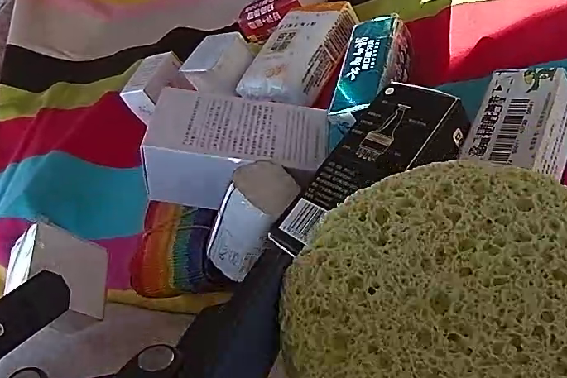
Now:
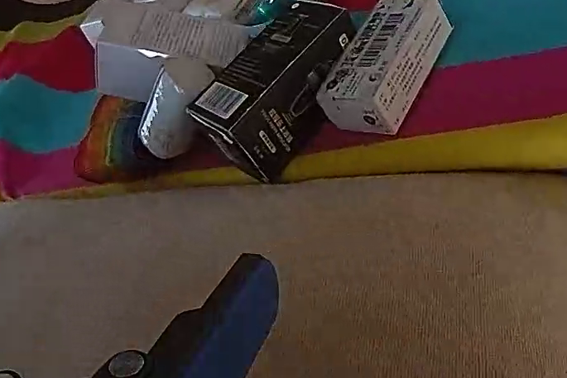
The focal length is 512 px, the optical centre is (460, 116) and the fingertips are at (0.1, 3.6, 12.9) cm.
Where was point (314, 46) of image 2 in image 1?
[425, 151]
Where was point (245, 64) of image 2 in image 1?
[338, 176]
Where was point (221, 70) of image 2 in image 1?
[306, 180]
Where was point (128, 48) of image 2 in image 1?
[185, 152]
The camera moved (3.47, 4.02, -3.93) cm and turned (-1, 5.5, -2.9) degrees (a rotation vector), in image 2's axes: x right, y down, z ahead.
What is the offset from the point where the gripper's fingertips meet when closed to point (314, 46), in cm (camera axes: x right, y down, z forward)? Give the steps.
In image 1: (425, 151)
Lens distortion: small
Corrected for the turn = (425, 151) rotated by (1, -5.5, 2.9) degrees = (374, 139)
Shift in y = 139 − 46 = 93 px
Pixels from centre = 139 − 116 = 23 px
Depth = (focal length × move down − pixels from centre × move ahead) ÷ shift = (512 × 4.02 − 23 × (-3.93)) ÷ 93 = (2058.24 − (-90.39)) ÷ 93 = 2148.63 ÷ 93 = 23.1 cm
Right of the camera ≈ -6.9 cm
Down from the camera ≈ -3.2 cm
Offset = (right, down, depth) − fingertips = (-6.9, -3.2, 23.1) − (0.1, 3.6, 12.9) = (-7.0, -6.8, 10.2) cm
Would the fingertips close on that exact spot? no
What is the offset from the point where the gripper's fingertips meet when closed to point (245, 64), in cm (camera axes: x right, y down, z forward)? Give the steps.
In image 1: (338, 176)
Lens distortion: noticeable, but triangulation still works here
Corrected for the turn = (338, 176) rotated by (1, -5.5, 2.9) degrees = (282, 161)
Shift in y = 161 − 64 = 97 px
Pixels from centre = 161 − 116 = 45 px
Depth = (focal length × move down − pixels from centre × move ahead) ÷ shift = (512 × 4.02 − 45 × (-3.93)) ÷ 97 = (2058.24 − (-176.85)) ÷ 97 = 2235.09 ÷ 97 = 23.0 cm
Right of the camera ≈ -10.4 cm
Down from the camera ≈ -2.5 cm
Offset = (right, down, depth) − fingertips = (-10.4, -2.5, 23.0) − (0.1, 3.6, 12.9) = (-10.5, -6.1, 10.1) cm
Would the fingertips close on that exact spot? no
